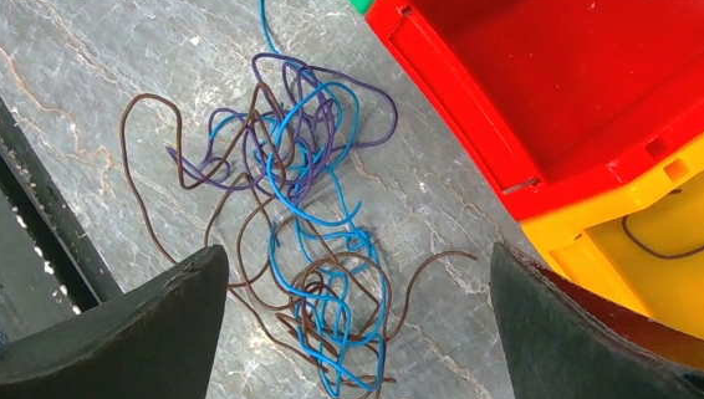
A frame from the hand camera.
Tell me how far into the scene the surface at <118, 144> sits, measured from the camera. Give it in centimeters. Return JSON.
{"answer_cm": 31.7}
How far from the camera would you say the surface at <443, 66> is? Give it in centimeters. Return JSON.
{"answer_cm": 23.3}
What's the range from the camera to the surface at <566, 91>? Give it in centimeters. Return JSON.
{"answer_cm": 26.3}
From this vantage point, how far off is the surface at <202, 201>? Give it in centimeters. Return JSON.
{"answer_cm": 31.1}
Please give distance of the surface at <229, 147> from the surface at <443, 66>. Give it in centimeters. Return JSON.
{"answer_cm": 13.3}
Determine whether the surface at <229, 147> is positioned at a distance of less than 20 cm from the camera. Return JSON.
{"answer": false}
